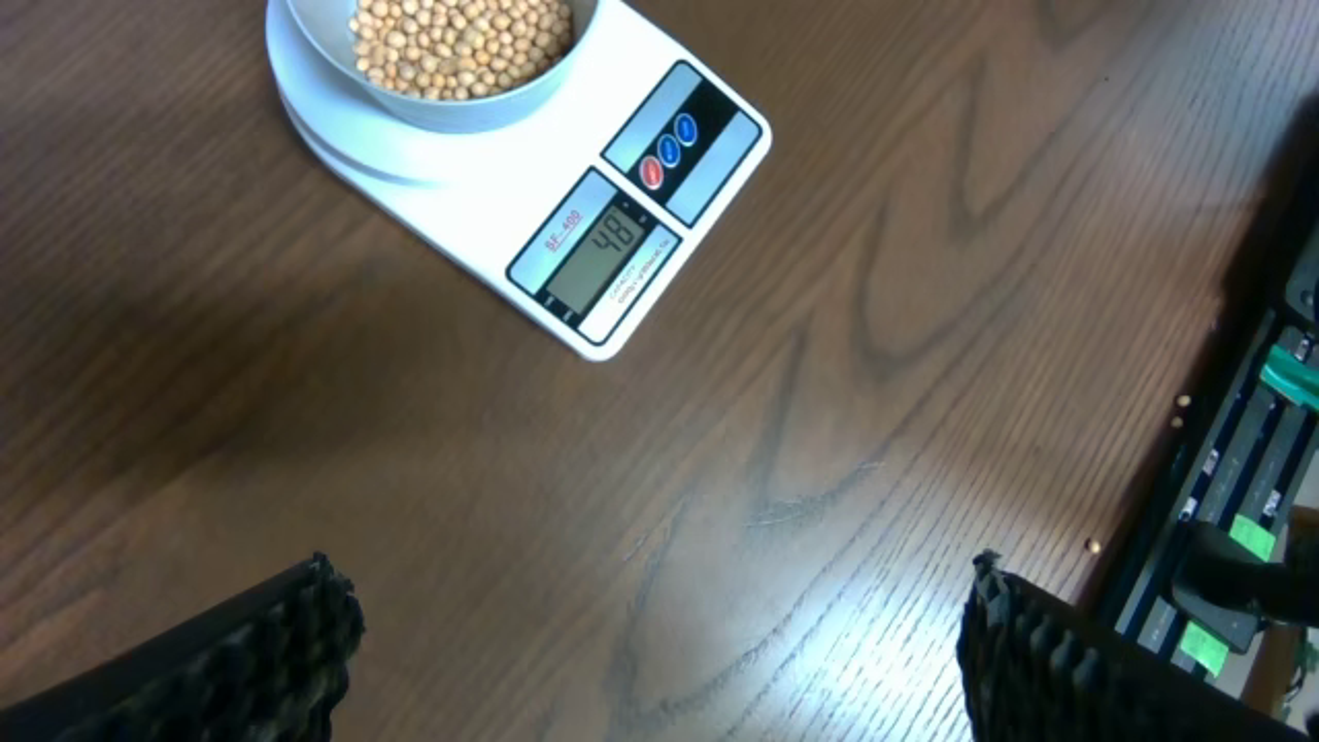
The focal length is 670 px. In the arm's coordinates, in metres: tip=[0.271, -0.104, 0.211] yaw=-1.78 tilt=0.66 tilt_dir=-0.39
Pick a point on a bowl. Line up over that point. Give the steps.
Bowl: pixel (456, 116)
Going straight down, the gripper lands at: (596, 533)
Offset right in the picture ≈ -0.061 m
Offset up in the picture ≈ 0.160 m
Picture right, in the arm's axes = (cos(yaw), sin(yaw)) = (cos(-1.78), sin(-1.78)) = (-0.208, -0.978)
Picture up, in the arm's axes = (-sin(yaw), cos(yaw)) = (0.978, -0.208)
Move = offset right · picture right + offset up · picture up = -0.061 · (-0.208, -0.978) + 0.160 · (0.978, -0.208) = (0.169, 0.026) m
Target = tip + move = (0.271, -0.104) + (0.169, 0.026) = (0.440, -0.078) m
Length of the move = √(0.169² + 0.026²) = 0.171 m
Lined up to begin with (within 0.02 m)? 0.171 ≥ 0.02, so no
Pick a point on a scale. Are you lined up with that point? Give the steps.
Scale: pixel (569, 203)
Going straight down, the gripper lands at: (596, 533)
Offset right in the picture ≈ -0.016 m
Offset up in the picture ≈ 0.150 m
Picture right, in the arm's axes = (cos(yaw), sin(yaw)) = (cos(-1.78), sin(-1.78)) = (-0.208, -0.978)
Picture up, in the arm's axes = (-sin(yaw), cos(yaw)) = (0.978, -0.208)
Move = offset right · picture right + offset up · picture up = -0.016 · (-0.208, -0.978) + 0.150 · (0.978, -0.208) = (0.150, -0.016) m
Target = tip + move = (0.271, -0.104) + (0.150, -0.016) = (0.421, -0.120) m
Length of the move = √(0.150² + (-0.016)²) = 0.151 m
Lined up (within 0.02 m)? 0.151 ≥ 0.02, so no
